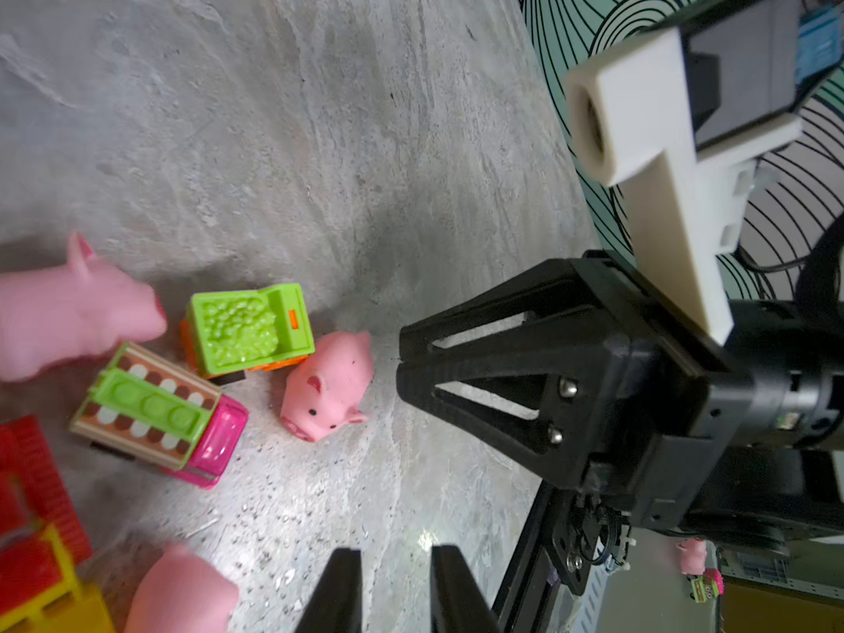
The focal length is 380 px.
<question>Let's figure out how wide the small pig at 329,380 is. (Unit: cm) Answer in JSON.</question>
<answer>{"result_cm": 3}</answer>
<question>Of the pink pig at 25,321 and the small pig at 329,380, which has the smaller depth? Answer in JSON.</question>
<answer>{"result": "pink pig"}</answer>
